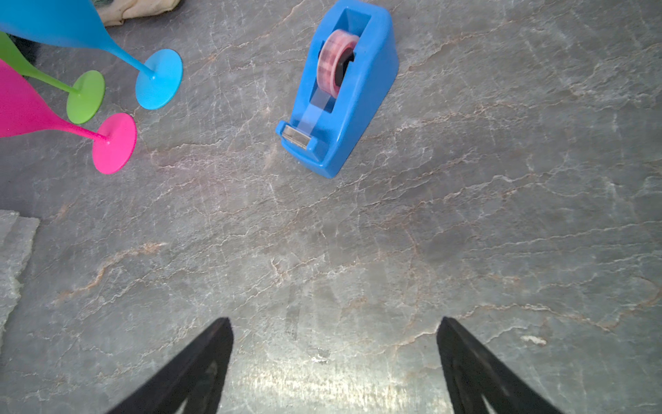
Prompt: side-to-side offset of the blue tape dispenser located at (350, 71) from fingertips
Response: 0.4 inches to the right

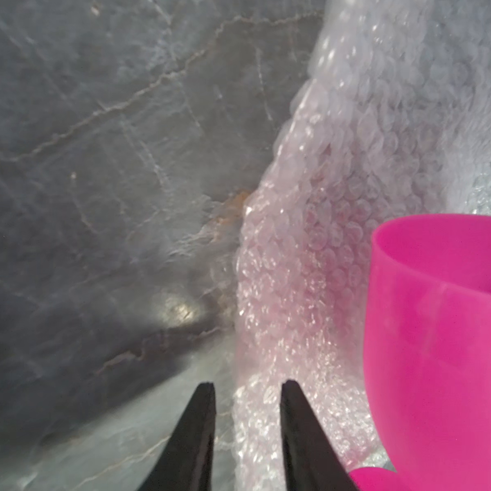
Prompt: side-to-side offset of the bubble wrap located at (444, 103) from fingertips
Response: 4.3 inches to the right

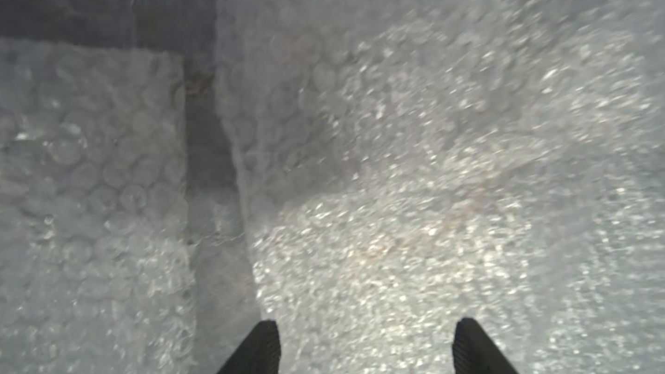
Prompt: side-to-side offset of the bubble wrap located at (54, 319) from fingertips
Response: 5.3 inches to the left

